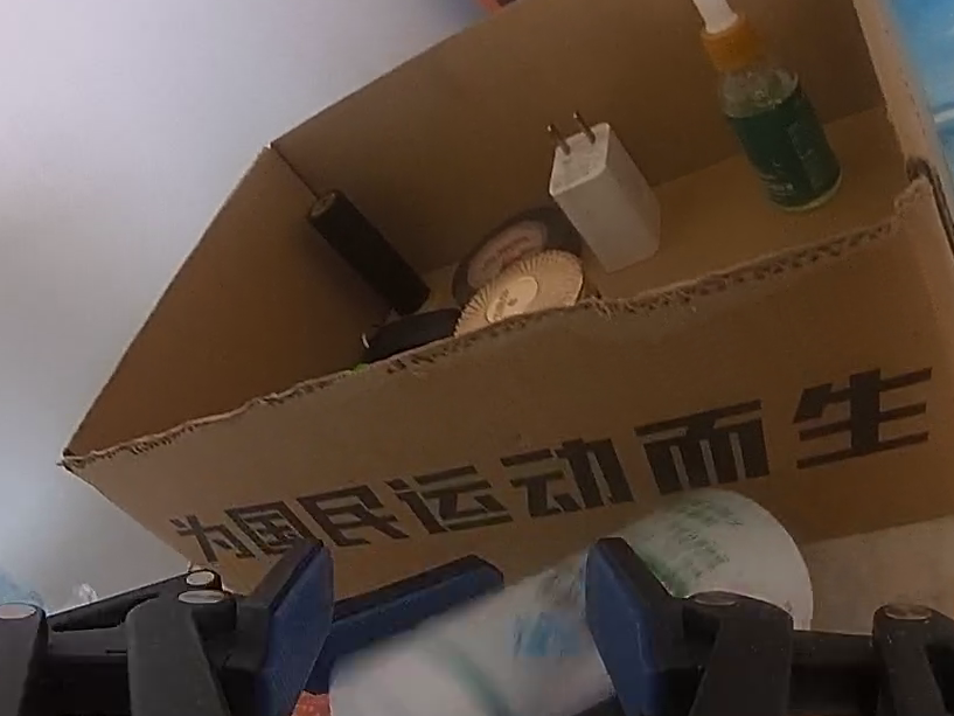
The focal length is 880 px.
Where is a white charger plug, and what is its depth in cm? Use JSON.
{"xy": [603, 203], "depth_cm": 34.8}
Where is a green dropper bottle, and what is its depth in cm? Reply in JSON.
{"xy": [777, 115], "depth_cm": 29.2}
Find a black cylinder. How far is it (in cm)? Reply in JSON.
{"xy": [362, 248], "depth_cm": 42.9}
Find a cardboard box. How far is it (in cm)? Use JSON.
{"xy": [584, 418], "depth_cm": 20.2}
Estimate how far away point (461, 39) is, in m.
0.37
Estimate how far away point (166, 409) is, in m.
0.35
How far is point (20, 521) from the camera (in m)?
0.82
